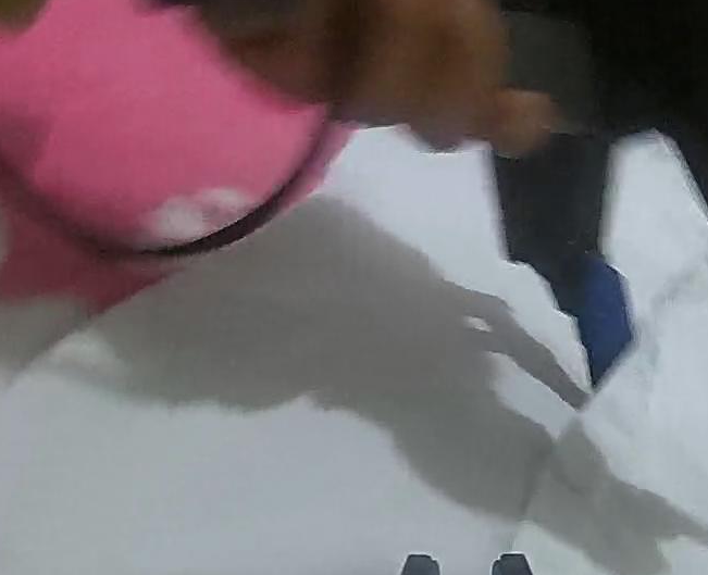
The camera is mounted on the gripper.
Input: how far past the spot at pixel column 502, row 478 is the spot at pixel column 127, row 140, depth-wise
Roughly is fine.
Output: ~11 cm.
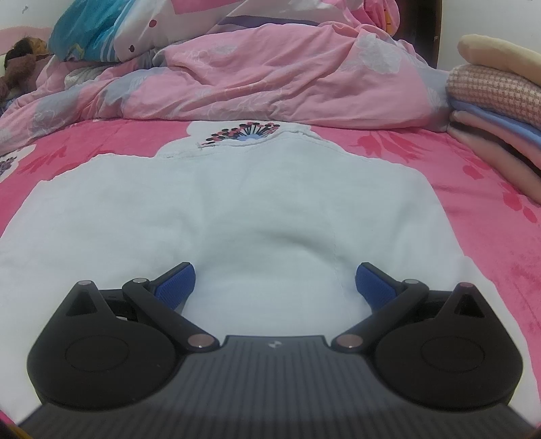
Input: how far past the spot at pixel column 371, row 387 is the spot at pixel column 329, row 67, depth-wise
Roughly is fine.
Output: ~35 cm.
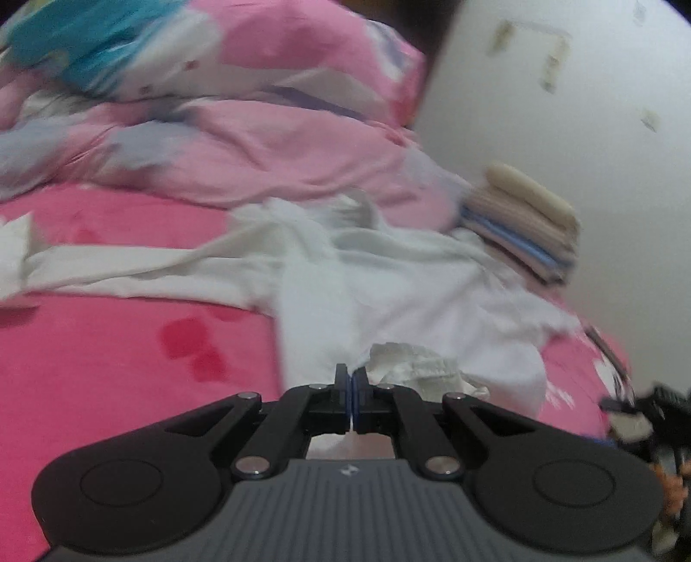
Input: how far past the spot at pixel column 547, row 397 is the spot at pixel column 366, row 101, depth-wise
Roughly is fine.
Output: ~27 cm.
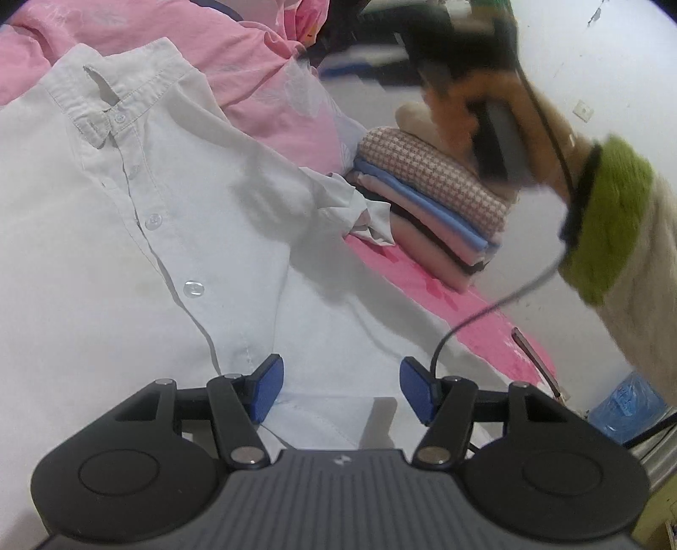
Input: how far past the spot at pixel column 133, row 306 is the spot at pixel column 213, row 84, depth-wise
Roughly is fine.
Output: ~16 cm.
